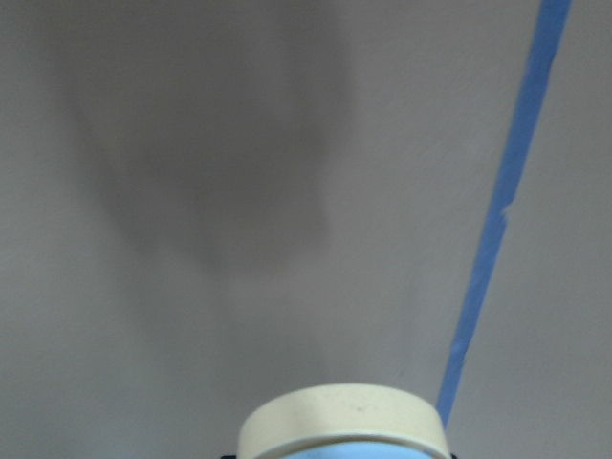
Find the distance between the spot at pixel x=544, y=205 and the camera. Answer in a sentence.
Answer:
Looking through the camera, the spot at pixel x=544, y=205 is about 15.9 cm away.
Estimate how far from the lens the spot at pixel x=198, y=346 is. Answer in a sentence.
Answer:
The distance between the lens and the spot at pixel x=198, y=346 is 18.8 cm.
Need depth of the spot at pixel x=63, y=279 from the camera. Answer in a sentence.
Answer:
Along the camera's viewing axis, the spot at pixel x=63, y=279 is 16.7 cm out.
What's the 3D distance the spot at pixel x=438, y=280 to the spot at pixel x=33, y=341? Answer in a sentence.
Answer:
The spot at pixel x=438, y=280 and the spot at pixel x=33, y=341 sit about 16.9 cm from each other.
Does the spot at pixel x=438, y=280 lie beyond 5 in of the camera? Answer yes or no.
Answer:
yes
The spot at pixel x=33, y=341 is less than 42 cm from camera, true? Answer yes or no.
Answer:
yes
